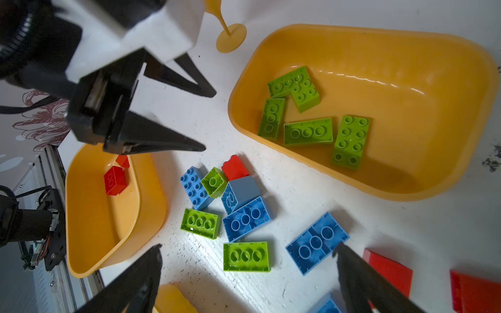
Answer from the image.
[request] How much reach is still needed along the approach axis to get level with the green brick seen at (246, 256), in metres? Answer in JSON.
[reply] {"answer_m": 0.090}
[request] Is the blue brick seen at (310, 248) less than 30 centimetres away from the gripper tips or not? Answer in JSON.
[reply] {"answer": true}
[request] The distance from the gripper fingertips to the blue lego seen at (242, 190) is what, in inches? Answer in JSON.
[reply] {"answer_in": 5.7}
